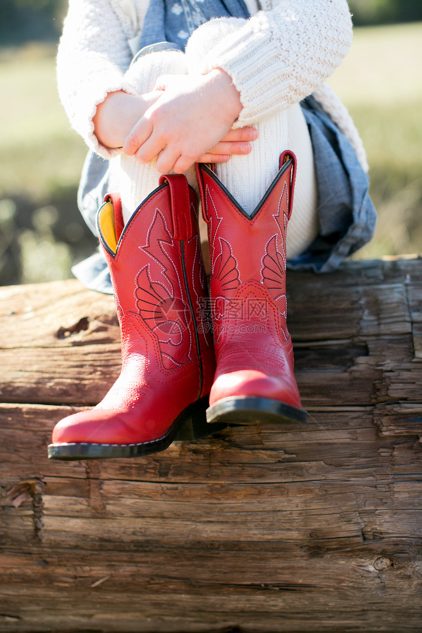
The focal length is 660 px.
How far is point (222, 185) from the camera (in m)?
0.526
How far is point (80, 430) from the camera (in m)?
0.485
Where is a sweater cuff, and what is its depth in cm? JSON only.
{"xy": [92, 110], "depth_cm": 53.5}
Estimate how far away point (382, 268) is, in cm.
71.8
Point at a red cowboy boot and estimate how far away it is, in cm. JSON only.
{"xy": [150, 333], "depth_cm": 53.6}
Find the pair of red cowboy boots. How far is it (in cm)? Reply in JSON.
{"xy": [185, 321], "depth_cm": 54.4}
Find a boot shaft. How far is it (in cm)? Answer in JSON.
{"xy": [159, 268], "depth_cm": 54.1}
